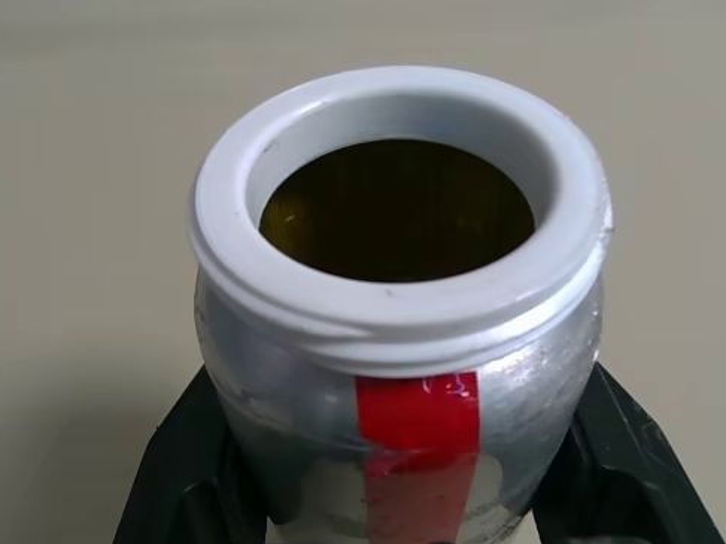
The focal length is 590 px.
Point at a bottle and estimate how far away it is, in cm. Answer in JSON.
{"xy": [401, 398], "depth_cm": 6.4}
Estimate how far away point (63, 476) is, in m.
0.174
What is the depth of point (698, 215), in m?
0.245
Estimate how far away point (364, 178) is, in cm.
9.0
